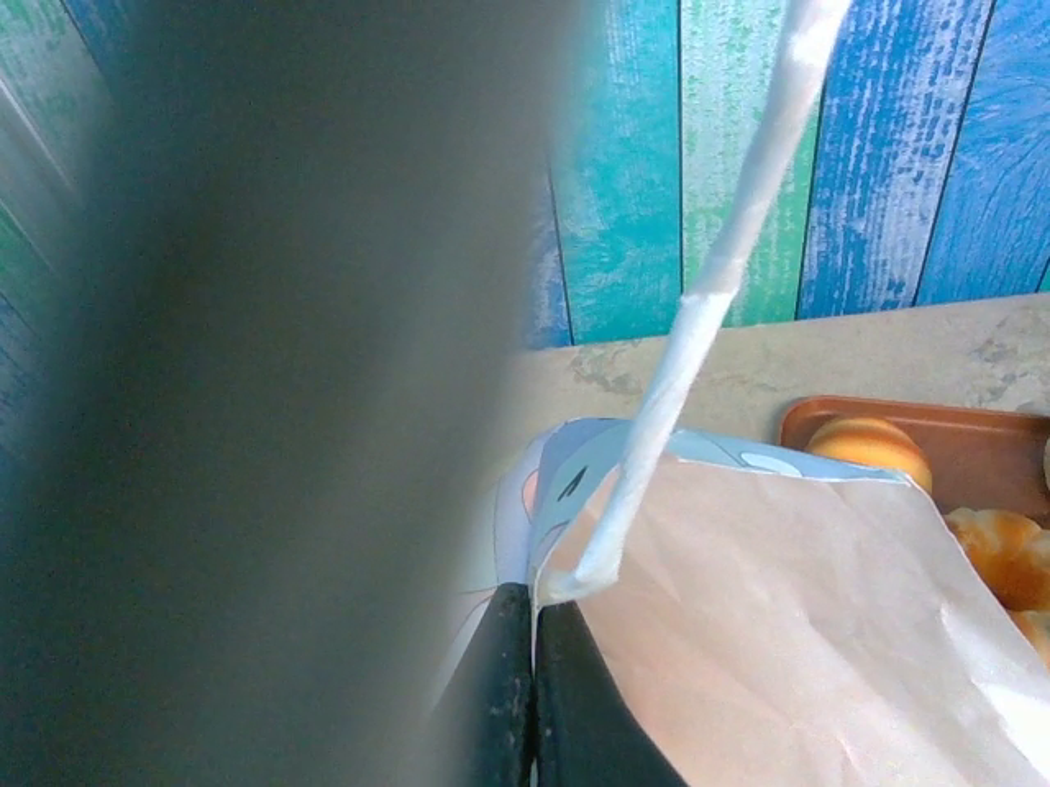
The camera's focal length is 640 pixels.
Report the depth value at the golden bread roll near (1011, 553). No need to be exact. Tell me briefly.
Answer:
About 30 centimetres.
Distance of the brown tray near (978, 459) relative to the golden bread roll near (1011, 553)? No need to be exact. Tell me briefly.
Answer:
~11 centimetres
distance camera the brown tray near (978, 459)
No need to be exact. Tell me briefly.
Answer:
39 centimetres from the camera.
